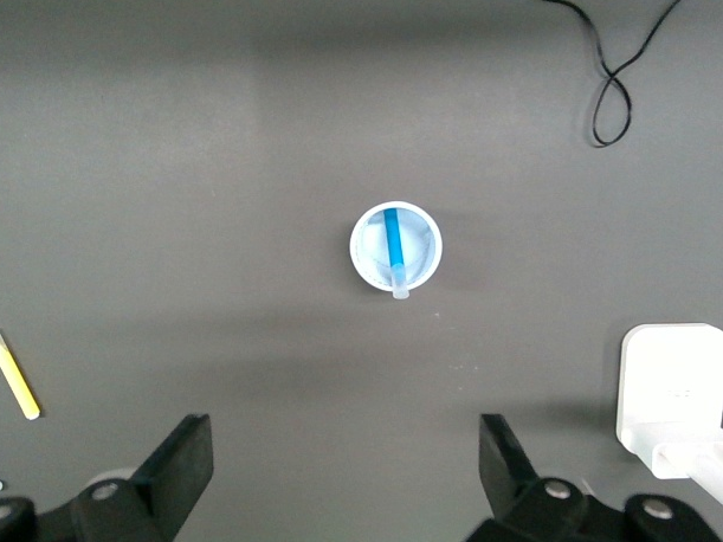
[request] Of the cup at (360, 251) and point (593, 375), which is a longer way from the camera?
[reply] point (593, 375)
[request] What is the true 3D distance from the marker at (393, 238) to point (492, 161)? Use mm. No need to be exact. Just the number.
[reply] 158
[request] Is the gap between the camera and point (126, 433) smaller than 1000mm? (yes/no)
[reply] Yes
[request] Is point (17, 366) further away from the camera than the marker at (393, 238)? (yes/no)
[reply] Yes
[request] Point (51, 348) closer than point (492, 161)? (yes/no)
[reply] No
[request] quick q: point (37, 56) under 300mm from the cam? (yes/no)
[reply] No
[request] How much distance separates the camera from point (516, 161)? Use mm. No need to be exact. Just the number.
[reply] 526
